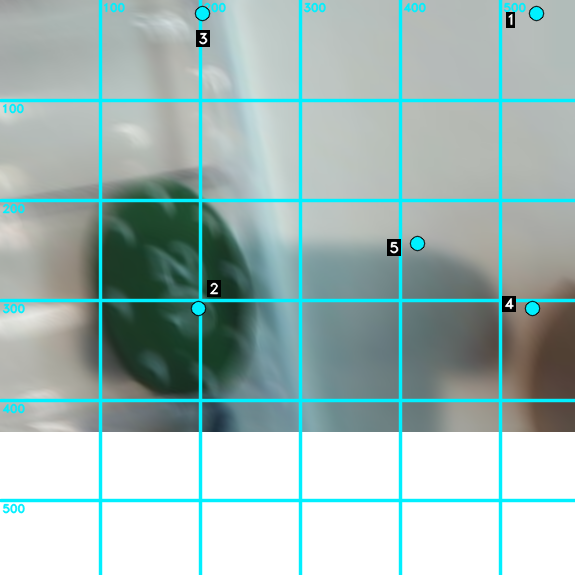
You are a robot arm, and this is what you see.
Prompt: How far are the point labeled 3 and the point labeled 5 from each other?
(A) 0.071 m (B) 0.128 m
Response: A

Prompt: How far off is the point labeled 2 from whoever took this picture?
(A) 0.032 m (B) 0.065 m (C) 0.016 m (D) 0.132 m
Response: D

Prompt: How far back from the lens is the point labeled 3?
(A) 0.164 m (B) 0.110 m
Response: A

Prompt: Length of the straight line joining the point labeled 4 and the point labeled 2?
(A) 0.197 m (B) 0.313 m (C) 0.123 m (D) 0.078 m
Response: D

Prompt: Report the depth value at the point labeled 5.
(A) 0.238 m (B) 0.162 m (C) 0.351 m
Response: B

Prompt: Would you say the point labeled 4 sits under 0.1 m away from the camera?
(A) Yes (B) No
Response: B

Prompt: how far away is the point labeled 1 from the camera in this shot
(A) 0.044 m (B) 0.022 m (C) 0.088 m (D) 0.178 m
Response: D

